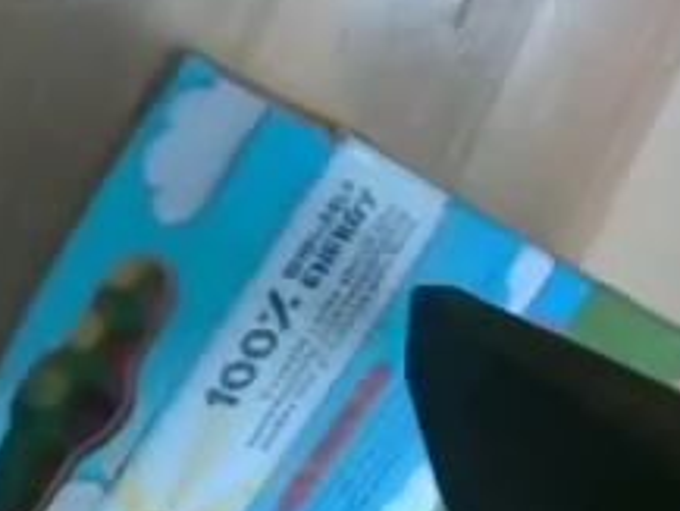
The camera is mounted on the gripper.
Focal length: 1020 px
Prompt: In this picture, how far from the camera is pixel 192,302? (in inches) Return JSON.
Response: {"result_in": 5.2}

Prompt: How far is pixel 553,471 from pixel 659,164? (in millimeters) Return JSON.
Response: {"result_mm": 125}

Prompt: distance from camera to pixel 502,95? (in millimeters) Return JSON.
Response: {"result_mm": 163}

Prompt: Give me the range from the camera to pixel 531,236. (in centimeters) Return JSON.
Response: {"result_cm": 18.6}

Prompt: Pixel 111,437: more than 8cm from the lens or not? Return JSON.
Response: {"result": true}

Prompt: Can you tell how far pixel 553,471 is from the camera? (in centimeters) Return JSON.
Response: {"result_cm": 8.9}

